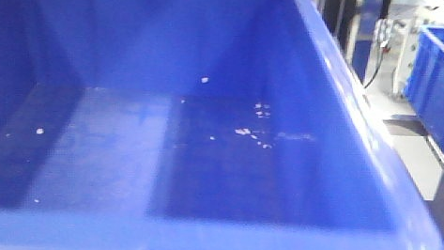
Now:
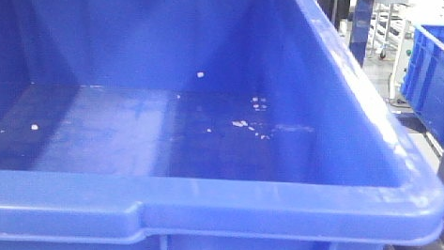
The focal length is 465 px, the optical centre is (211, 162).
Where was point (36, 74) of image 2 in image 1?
[41, 75]
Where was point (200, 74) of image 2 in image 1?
[204, 80]
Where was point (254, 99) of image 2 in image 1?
[258, 105]
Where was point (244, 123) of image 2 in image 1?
[247, 131]
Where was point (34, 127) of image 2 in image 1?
[39, 131]
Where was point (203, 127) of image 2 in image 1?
[206, 134]
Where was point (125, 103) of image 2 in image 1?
[129, 107]
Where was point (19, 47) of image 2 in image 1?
[25, 49]
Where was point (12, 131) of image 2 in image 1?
[18, 135]
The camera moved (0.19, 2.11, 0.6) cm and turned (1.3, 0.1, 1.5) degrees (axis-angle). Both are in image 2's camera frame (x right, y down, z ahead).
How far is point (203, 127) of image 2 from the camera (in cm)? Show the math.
Match in image 1: (206, 134)
Lens distortion: small
Without the rotation = (206, 134) rotated by (-1.3, -0.1, -1.5) degrees = (205, 145)
Disparity in y = 145 - 127 = 18 px
Pixels from centre = 145 - 162 = -17 px
Depth = (focal length × move down - pixels from centre × move ahead) / disparity = (465 × 2.11 - (-17) × 0.6) / 18 = (981.15 - (-10.2)) / 18 = 991.35 / 18 = 55.1 cm
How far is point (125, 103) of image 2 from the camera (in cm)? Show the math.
Match in image 1: (129, 107)
Lens distortion: small
Without the rotation = (129, 107) rotated by (-1.3, -0.1, -1.5) degrees = (127, 120)
Disparity in y = 120 - 103 = 17 px
Pixels from centre = 120 - 162 = -42 px
Depth = (focal length × move down - pixels from centre × move ahead) / disparity = (465 × 2.11 - (-42) × 0.6) / 17 = (981.15 - (-25.2)) / 17 = 1006.35 / 17 = 59.2 cm
